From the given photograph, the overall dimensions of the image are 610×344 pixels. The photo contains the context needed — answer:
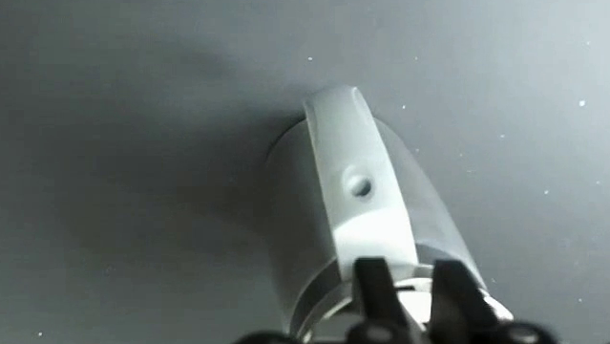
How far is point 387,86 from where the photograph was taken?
43.8cm

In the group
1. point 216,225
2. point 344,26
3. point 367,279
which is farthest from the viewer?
point 216,225

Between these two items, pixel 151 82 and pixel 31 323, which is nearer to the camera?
pixel 151 82

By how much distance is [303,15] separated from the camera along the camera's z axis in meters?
0.422

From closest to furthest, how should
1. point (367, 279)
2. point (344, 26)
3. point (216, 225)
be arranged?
1. point (367, 279)
2. point (344, 26)
3. point (216, 225)

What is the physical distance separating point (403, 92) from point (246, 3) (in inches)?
4.29

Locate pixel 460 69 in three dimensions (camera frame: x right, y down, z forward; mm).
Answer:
(95, -62, 438)

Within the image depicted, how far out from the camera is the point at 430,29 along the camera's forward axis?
1.411ft

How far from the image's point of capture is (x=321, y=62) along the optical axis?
1.415ft

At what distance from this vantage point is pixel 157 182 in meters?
0.446

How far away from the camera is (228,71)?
0.429 meters

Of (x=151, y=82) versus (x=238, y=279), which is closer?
(x=151, y=82)

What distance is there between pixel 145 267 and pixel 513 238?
0.248m

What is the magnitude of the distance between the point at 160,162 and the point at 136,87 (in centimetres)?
4.9

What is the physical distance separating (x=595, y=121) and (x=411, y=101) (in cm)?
11.9

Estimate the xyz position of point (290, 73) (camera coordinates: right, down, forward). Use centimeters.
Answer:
(-0.9, -6.0, 43.2)

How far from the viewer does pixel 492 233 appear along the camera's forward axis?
18.62 inches

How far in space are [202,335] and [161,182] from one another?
11.5 cm

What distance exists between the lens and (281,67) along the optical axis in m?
0.430

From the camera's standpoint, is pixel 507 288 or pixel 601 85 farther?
pixel 507 288

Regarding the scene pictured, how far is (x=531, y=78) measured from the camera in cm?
44.3

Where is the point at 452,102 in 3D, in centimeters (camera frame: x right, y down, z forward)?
(9.2, -4.3, 44.4)

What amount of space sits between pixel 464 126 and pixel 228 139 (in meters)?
0.149
